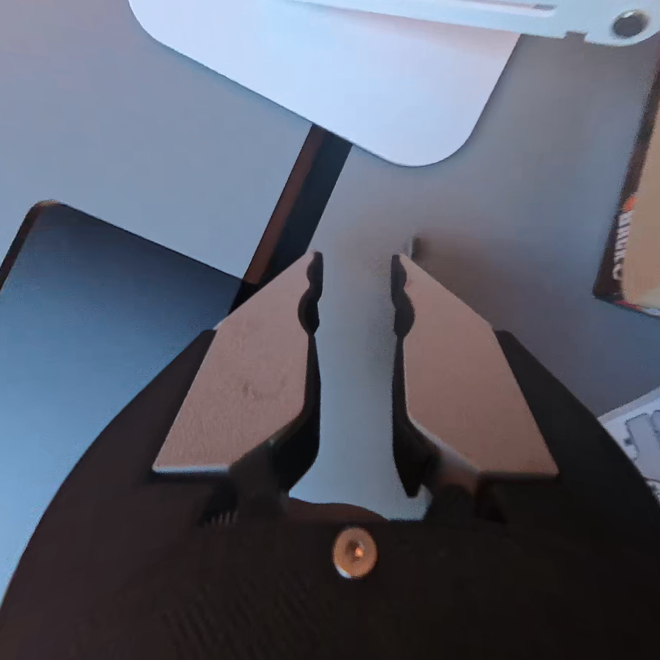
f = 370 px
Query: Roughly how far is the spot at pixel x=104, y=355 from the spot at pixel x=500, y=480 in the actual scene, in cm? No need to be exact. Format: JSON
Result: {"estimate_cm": 17}
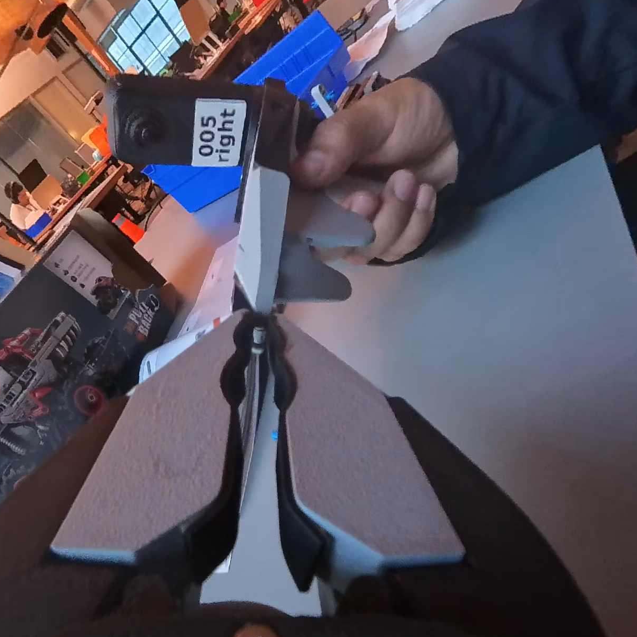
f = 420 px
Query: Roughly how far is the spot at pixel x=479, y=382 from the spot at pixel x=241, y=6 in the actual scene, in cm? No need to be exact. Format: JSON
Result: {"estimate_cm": 605}
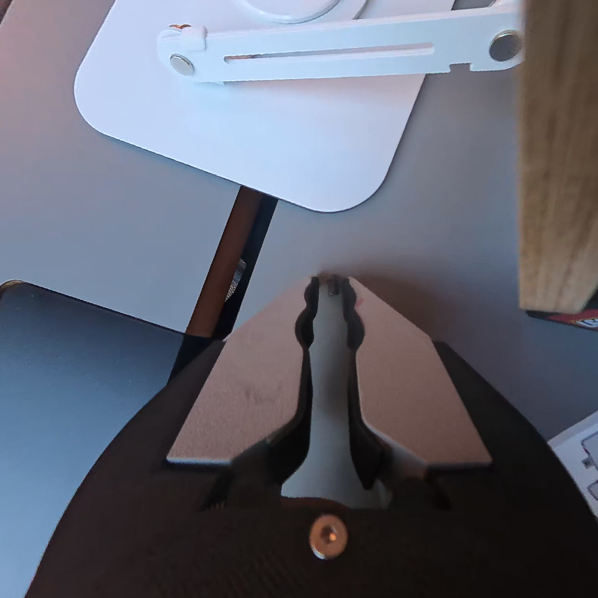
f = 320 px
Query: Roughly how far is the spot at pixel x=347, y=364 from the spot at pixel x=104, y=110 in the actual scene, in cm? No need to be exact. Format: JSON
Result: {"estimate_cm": 18}
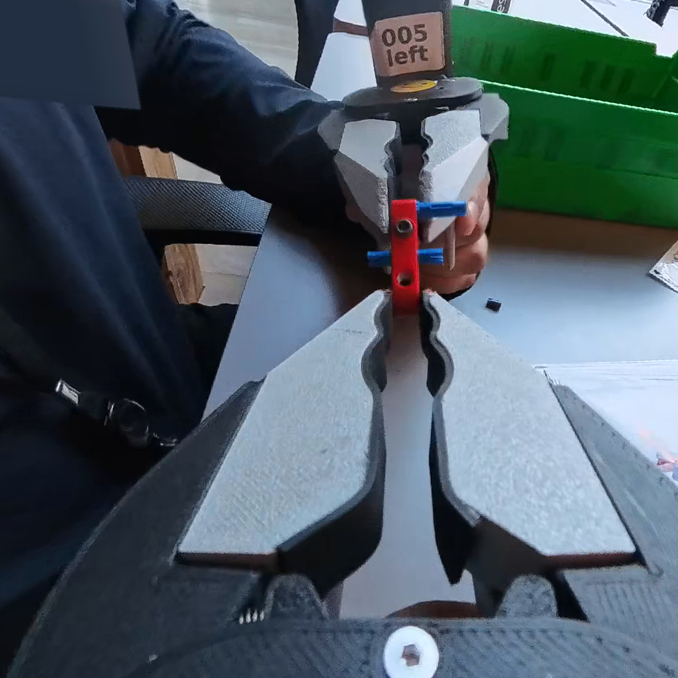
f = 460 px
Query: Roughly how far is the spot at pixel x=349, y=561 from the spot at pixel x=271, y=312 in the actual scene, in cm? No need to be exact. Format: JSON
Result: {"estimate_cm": 23}
